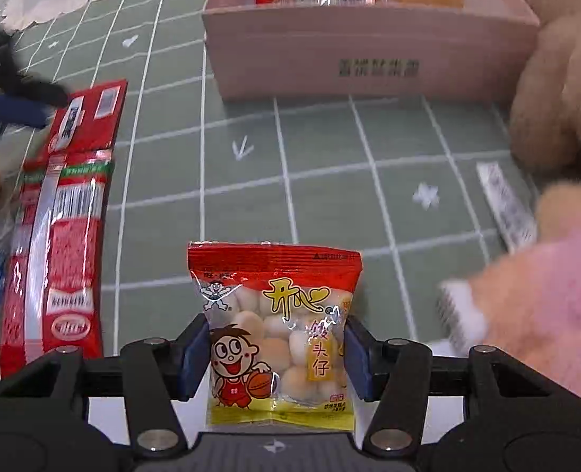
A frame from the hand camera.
**Question:** Determine whether the point at x=162, y=159 is positioned at a distance of less than 55 cm from the camera.
**Answer:** yes

**Question:** From where this photo was taken, how far away is the point at x=55, y=160? A rough figure will do.
**Answer:** ~22 cm

**Question:** How far does the camera sit from the point at x=245, y=225? A rough figure will do.
**Answer:** ~20 cm

**Question:** What's the z-distance of the point at x=243, y=147 from the camera? A rough figure will do.
**Answer:** ~22 cm

**Question:** I want to know how far the point at x=29, y=249 is from the camera. A rough figure will do.
**Answer:** ~19 cm

